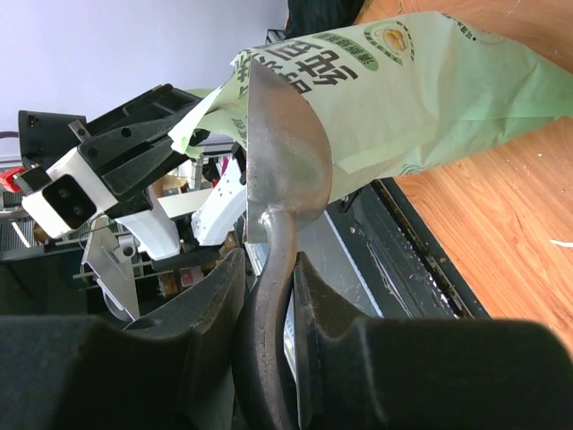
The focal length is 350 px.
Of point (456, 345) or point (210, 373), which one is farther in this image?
point (210, 373)

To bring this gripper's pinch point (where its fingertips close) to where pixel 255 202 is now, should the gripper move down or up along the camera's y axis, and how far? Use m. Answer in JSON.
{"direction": "up", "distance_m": 0.024}

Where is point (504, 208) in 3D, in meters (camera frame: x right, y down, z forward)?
(0.200, -0.004, 0.312)

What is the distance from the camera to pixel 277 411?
8.6 cm

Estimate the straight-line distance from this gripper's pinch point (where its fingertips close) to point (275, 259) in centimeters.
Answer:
2.5

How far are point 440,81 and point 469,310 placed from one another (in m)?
0.271

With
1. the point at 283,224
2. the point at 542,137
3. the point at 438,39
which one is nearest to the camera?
the point at 283,224

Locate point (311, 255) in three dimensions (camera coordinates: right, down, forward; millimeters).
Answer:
(53, 83, 676)

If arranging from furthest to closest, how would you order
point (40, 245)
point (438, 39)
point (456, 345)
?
point (40, 245), point (438, 39), point (456, 345)

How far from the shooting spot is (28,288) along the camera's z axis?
407.3cm

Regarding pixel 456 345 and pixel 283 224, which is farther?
pixel 283 224

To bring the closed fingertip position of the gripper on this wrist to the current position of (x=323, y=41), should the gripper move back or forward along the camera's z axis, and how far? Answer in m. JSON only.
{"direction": "forward", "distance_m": 0.045}

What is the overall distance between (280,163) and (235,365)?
7.8 cm

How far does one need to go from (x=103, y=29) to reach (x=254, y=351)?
67.1 centimetres

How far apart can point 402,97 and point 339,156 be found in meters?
0.053

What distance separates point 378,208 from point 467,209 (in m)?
0.138

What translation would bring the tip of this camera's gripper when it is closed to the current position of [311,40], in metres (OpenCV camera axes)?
(0.022, -0.116, 0.045)

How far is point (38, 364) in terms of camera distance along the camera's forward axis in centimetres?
3.0

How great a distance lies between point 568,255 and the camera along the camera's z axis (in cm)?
27.1

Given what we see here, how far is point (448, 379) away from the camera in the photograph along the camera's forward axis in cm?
3.0

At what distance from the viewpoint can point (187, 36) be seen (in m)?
0.649

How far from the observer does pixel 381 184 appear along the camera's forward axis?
470 mm

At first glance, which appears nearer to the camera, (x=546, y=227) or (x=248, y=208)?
(x=248, y=208)

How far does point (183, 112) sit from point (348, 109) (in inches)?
6.21

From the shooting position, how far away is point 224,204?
1.822 ft

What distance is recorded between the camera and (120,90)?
2.229ft

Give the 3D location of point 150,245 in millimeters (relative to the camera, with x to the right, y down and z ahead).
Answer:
(-221, 55, 577)
